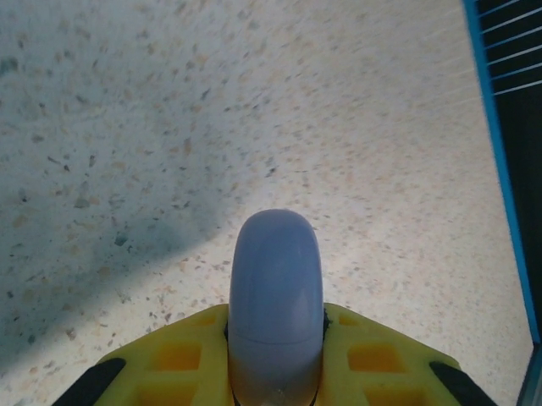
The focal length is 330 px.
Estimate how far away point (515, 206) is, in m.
0.423
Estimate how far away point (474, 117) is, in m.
0.334
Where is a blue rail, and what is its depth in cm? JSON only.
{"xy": [500, 168], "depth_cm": 39.3}
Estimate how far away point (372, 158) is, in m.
0.212
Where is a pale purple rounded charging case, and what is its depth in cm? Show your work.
Pixel: (275, 279)
Edges: (229, 307), (323, 307)
Size in the image = 323 - 229 = 94 px
Physical size ~ 1.9 cm
Depth = focal length * physical size / size in the image = 330 * 1.9 / 94 = 6.7 cm
